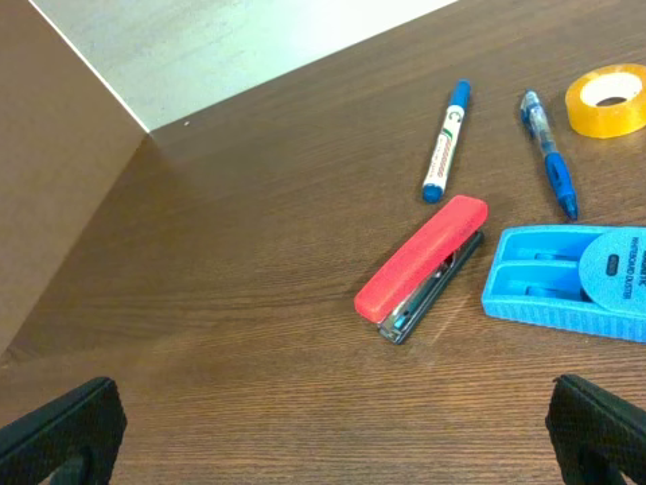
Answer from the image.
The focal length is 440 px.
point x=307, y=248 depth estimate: 356 mm
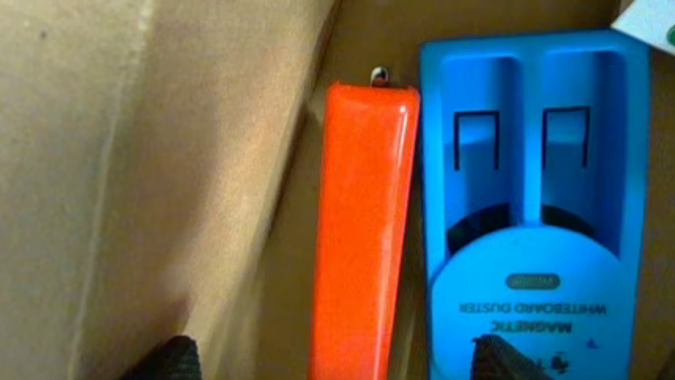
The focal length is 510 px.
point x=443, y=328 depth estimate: 135 mm
